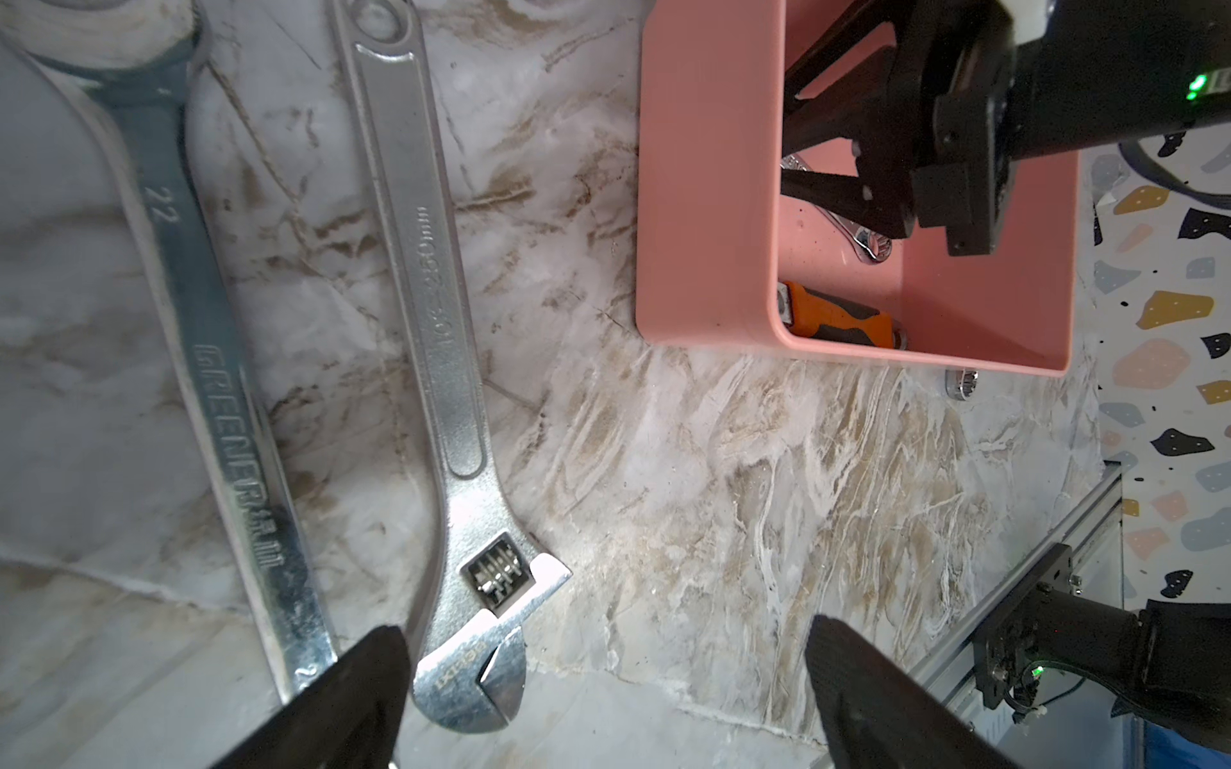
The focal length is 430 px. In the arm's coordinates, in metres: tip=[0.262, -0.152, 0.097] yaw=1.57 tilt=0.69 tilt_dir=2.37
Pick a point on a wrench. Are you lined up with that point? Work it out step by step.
Wrench: at (497, 575)
Where the gripper would land if it went straight down: (509, 545)
Offset right in the picture ≈ -0.005 m
Offset up in the picture ≈ -0.009 m
Picture right, in the arm's axes = (cos(yaw), sin(yaw)) = (cos(1.57), sin(1.57)) = (0.001, 1.000)
Picture up, in the arm's axes = (-sin(yaw), cos(yaw)) = (-1.000, 0.001)
Move = offset right · picture right + offset up · picture up = -0.005 · (0.001, 1.000) + (-0.009) · (-1.000, 0.001) = (0.009, -0.005) m
Goal = tip + move = (0.262, -0.152) + (0.009, -0.005) = (0.271, -0.157) m
Distance to move = √(0.009² + (-0.005)²) = 0.010 m
Lined up (within 0.02 m)? 0.010 < 0.02, so yes
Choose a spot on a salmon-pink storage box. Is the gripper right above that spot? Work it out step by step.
Salmon-pink storage box: at (728, 238)
Where the gripper would land if it went straight down: (509, 545)
Offset right in the picture ≈ 0.054 m
Offset up in the picture ≈ 0.098 m
Picture right, in the arm's axes = (cos(yaw), sin(yaw)) = (cos(1.57), sin(1.57)) = (0.001, 1.000)
Picture up, in the arm's axes = (-sin(yaw), cos(yaw)) = (-1.000, 0.001)
Move = offset right · picture right + offset up · picture up = 0.054 · (0.001, 1.000) + 0.098 · (-1.000, 0.001) = (-0.098, 0.054) m
Goal = tip + move = (0.262, -0.152) + (-0.098, 0.054) = (0.164, -0.098) m
Distance to move = √((-0.098)² + 0.054²) = 0.112 m
Lined up (within 0.02 m)? 0.112 ≥ 0.02, so no
